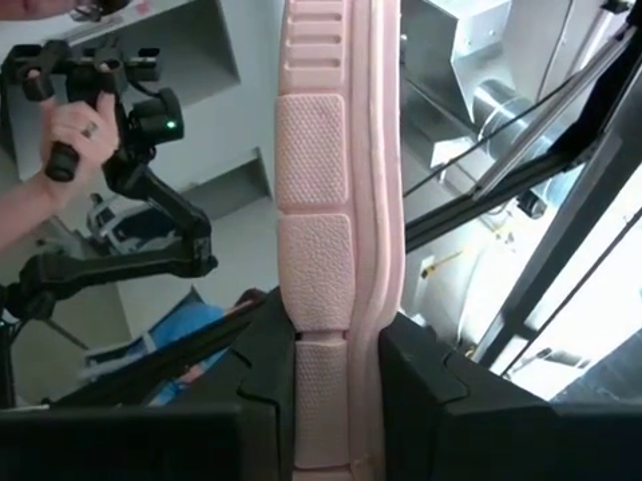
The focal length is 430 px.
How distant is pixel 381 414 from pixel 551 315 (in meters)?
1.83

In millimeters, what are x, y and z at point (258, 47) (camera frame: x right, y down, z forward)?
(-462, -1426, 3175)

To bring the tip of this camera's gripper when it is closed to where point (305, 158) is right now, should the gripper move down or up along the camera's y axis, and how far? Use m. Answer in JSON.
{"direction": "up", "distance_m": 0.035}

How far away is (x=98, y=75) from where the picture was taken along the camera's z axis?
1.544 ft

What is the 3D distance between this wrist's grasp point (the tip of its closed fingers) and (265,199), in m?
3.84

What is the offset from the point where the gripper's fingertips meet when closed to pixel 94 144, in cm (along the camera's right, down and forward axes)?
(-26.3, -12.8, 37.0)

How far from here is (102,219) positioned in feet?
10.59

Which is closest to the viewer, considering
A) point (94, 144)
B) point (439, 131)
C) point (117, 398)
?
point (94, 144)

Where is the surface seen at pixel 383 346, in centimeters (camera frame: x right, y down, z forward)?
(1.1, 2.0, 8.2)

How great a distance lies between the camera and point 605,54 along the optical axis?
1.861ft

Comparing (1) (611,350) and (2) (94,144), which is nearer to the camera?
(2) (94,144)

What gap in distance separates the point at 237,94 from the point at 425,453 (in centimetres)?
349.8

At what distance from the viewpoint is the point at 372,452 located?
84mm

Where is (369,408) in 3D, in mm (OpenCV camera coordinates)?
(9, 32, 84)

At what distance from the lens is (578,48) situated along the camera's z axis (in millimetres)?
1794

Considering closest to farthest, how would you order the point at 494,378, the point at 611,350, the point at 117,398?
the point at 494,378
the point at 117,398
the point at 611,350

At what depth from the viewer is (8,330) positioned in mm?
700

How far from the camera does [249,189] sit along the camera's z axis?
151.36 inches

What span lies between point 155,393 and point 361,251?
0.58 metres

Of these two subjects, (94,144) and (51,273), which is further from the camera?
(51,273)

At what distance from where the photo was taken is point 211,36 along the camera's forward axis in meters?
3.05

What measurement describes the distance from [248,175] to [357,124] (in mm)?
3795

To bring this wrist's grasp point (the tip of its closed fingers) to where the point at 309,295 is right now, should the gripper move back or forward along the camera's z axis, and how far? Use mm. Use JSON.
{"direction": "back", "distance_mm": 25}

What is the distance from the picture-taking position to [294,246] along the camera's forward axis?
0.09 m

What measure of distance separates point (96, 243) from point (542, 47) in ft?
10.29

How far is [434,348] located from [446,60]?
6.669 ft

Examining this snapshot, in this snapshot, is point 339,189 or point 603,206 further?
point 603,206
